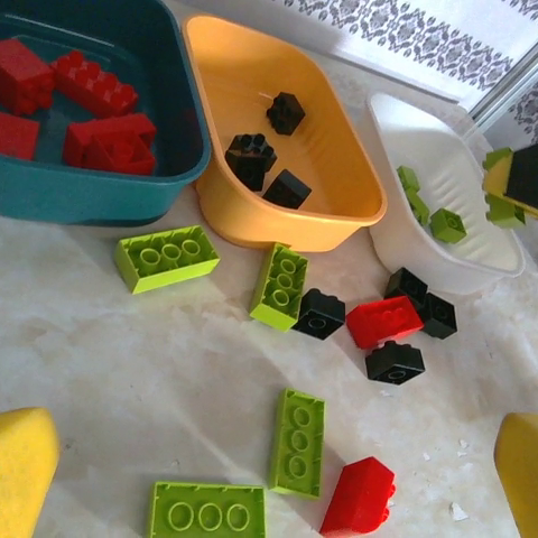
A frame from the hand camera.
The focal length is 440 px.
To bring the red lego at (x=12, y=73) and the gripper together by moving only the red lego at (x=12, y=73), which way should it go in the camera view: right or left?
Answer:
right
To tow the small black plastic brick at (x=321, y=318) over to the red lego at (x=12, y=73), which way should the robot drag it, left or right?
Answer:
left
